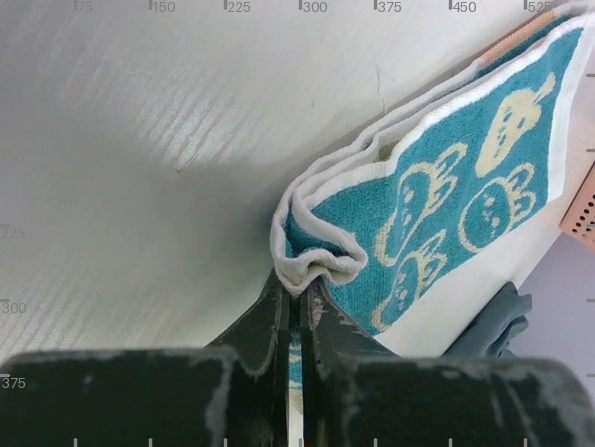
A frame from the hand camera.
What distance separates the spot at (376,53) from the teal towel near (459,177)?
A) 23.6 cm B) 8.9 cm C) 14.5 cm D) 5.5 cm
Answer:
B
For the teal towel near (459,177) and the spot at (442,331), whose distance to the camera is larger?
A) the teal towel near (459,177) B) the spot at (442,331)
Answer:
B
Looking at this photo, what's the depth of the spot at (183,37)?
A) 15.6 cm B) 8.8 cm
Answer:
B
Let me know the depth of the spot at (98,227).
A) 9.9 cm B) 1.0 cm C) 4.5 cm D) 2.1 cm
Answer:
A
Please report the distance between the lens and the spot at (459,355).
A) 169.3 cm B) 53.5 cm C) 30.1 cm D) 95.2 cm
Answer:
B
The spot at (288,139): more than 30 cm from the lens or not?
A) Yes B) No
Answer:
B
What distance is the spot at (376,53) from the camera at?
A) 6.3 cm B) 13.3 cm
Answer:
B
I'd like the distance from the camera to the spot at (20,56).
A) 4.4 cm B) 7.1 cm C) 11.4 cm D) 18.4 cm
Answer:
B
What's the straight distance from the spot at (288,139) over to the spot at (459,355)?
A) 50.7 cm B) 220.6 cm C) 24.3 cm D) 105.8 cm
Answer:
A
